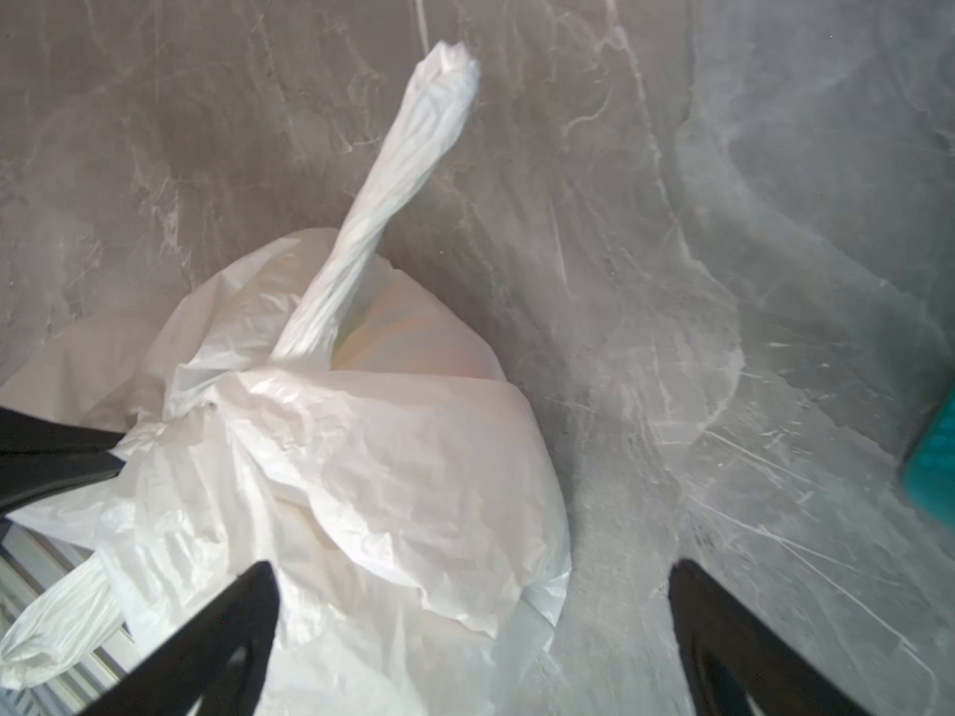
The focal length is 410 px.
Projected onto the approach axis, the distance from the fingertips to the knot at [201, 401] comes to 69 mm.
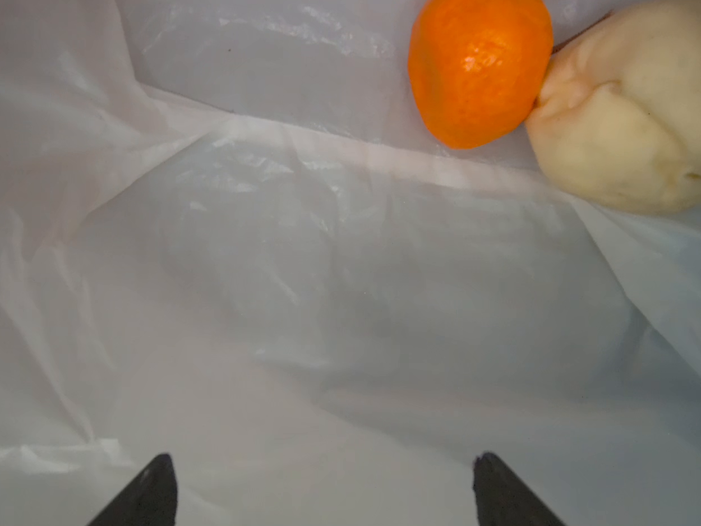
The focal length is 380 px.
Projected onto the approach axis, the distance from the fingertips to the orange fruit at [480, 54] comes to 98 mm.
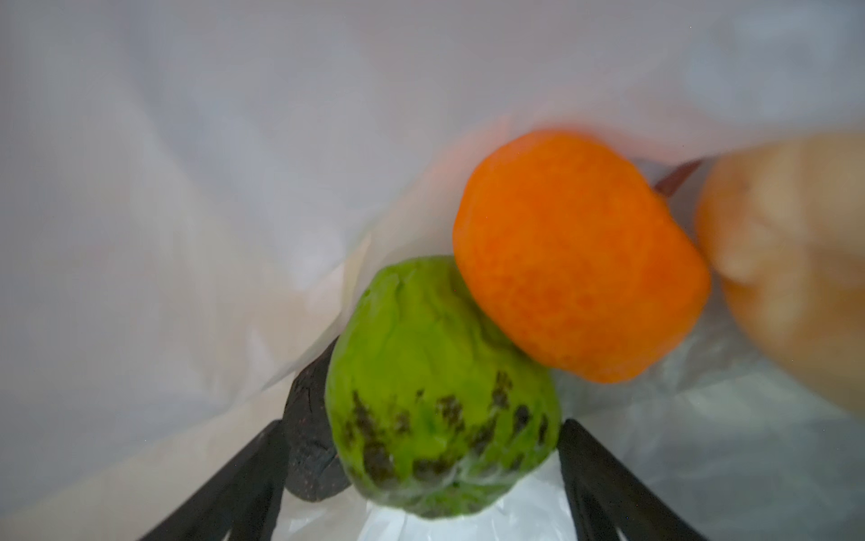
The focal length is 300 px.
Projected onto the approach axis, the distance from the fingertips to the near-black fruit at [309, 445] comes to 25 mm.
